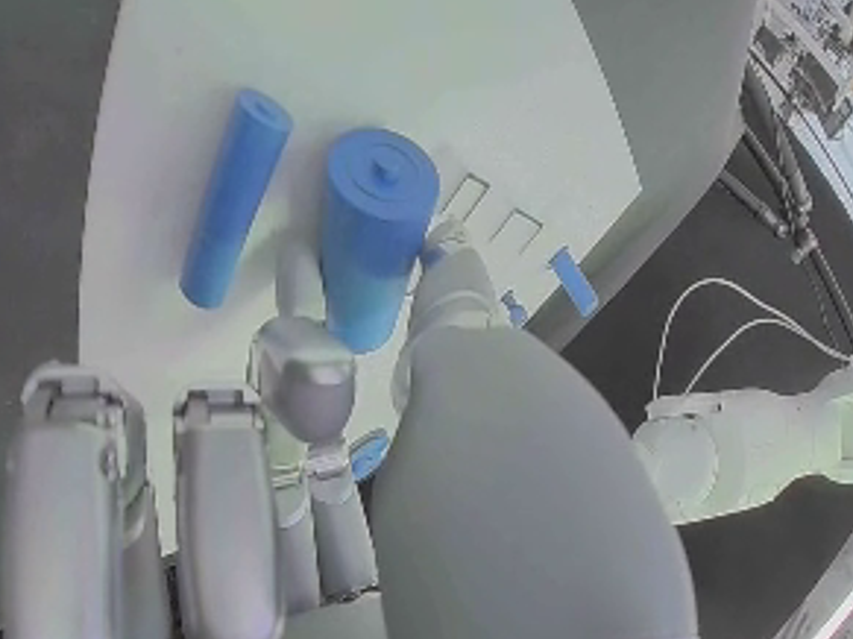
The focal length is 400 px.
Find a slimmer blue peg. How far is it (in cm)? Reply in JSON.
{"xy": [233, 194], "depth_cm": 8.8}
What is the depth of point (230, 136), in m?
0.082
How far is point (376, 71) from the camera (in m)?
0.102
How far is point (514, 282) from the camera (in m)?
0.273
